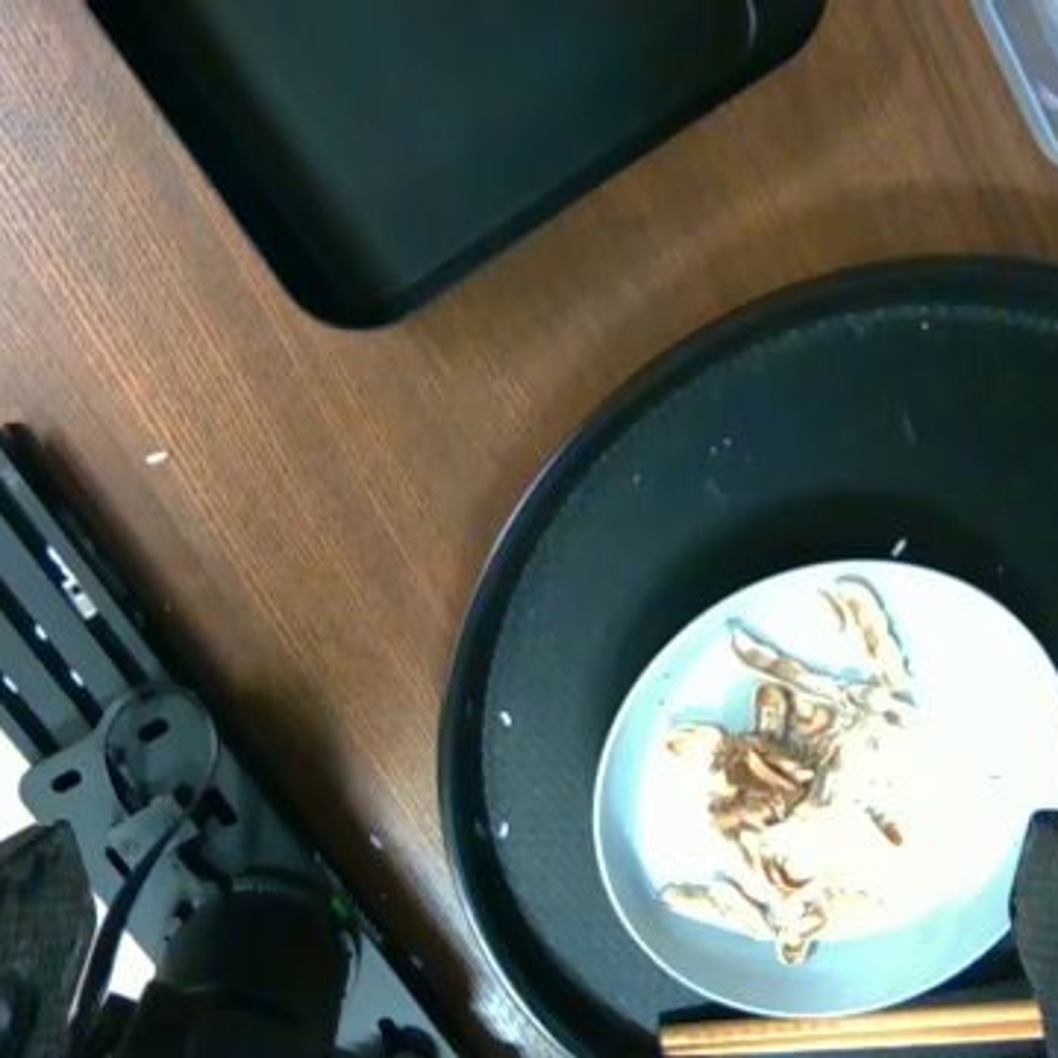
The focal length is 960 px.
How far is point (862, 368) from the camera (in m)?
0.34
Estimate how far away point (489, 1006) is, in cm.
38.7
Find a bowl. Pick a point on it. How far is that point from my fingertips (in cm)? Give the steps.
Where the fingertips would meet: pixel (552, 870), depth ≈ 9.5 cm
Bowl: pixel (985, 765), depth ≈ 37.9 cm
Forward = object depth - fingertip depth = 37.9 - 9.5 = 28.4 cm
Right of the fingertips ≈ 17.0 cm
Down from the fingertips ≈ 5.9 cm
Total distance = √(forward² + right² + down²) = √(28.4² + 17.0² + 5.9²) = 33.6 cm
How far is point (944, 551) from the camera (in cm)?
36.1
